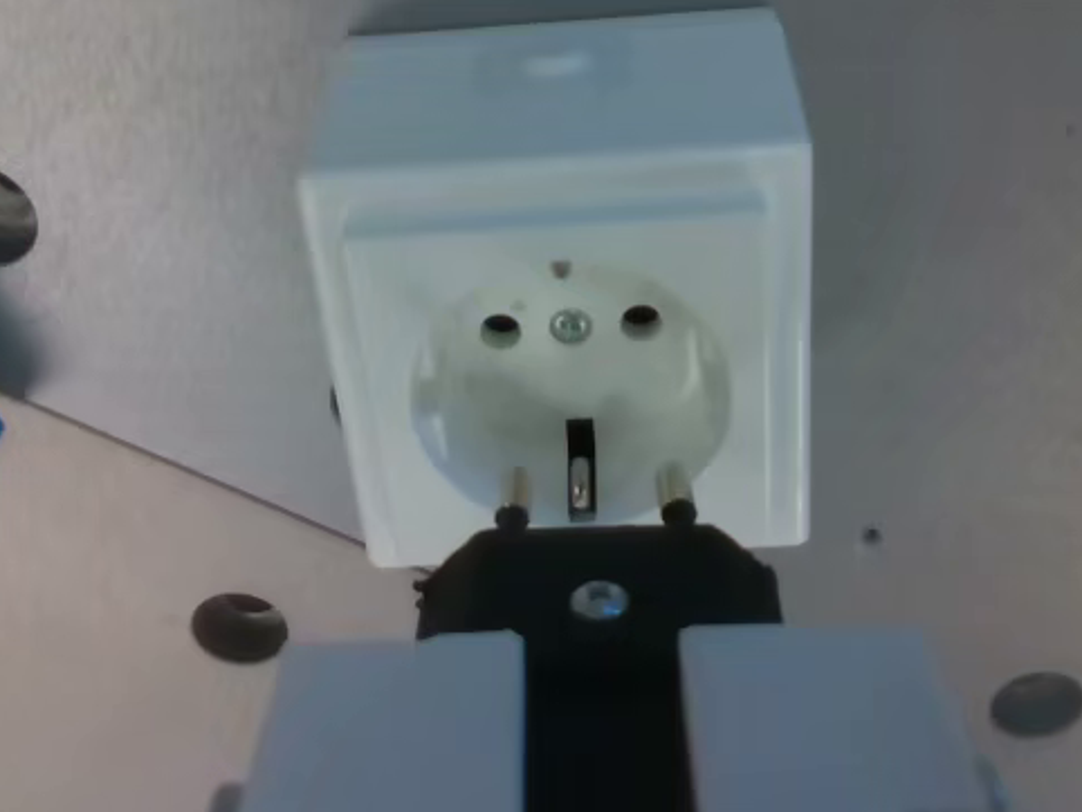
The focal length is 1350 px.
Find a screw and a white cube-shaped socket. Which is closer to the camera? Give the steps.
Screw: at (600, 600), depth ≈ 11.6 cm
White cube-shaped socket: at (560, 214), depth ≈ 15.7 cm
Comparison: 11.6 < 15.7
Closer: screw
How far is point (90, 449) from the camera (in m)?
0.238
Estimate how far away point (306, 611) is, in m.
0.257
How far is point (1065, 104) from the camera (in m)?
0.201
